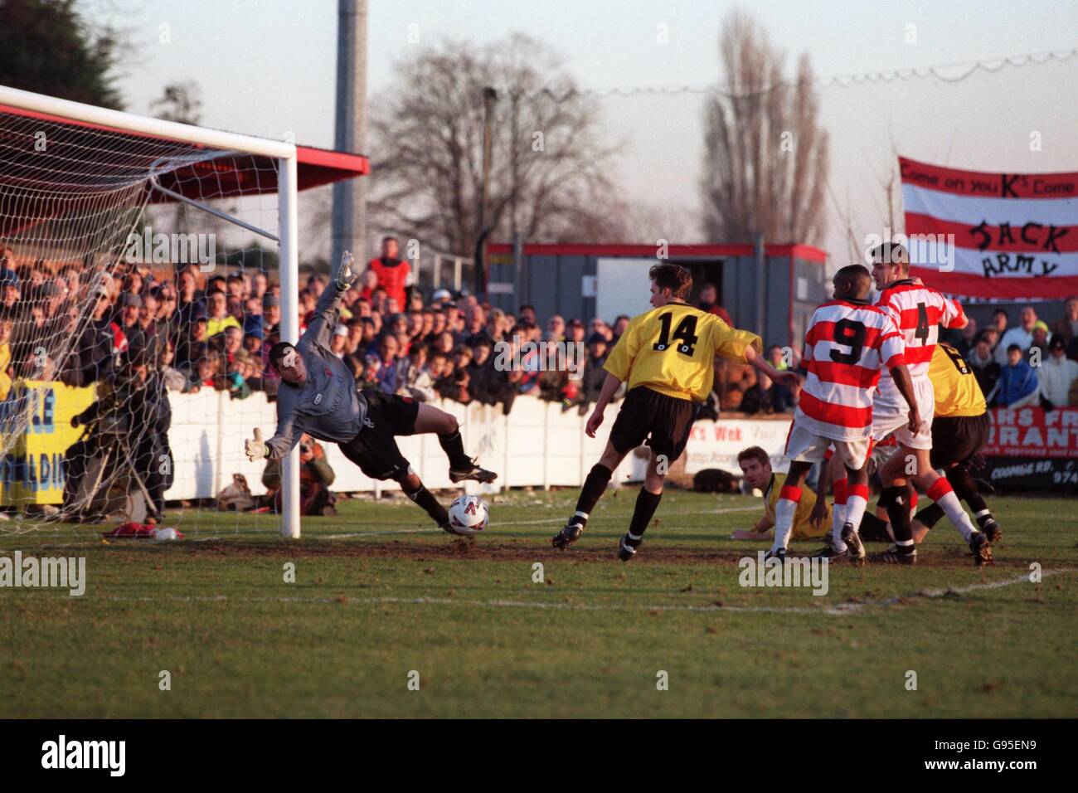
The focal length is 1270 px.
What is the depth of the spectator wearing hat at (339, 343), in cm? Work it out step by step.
Edge pixels: (342, 323), (338, 358)
Actual span ≈ 38.5 cm
Span in the image = √((342 − 338)² + (358 − 323)²) = 35 px
Distance from the camera = focal length × actual span / span in the image = 1270 × 38.5 / 35 = 1397.0 cm
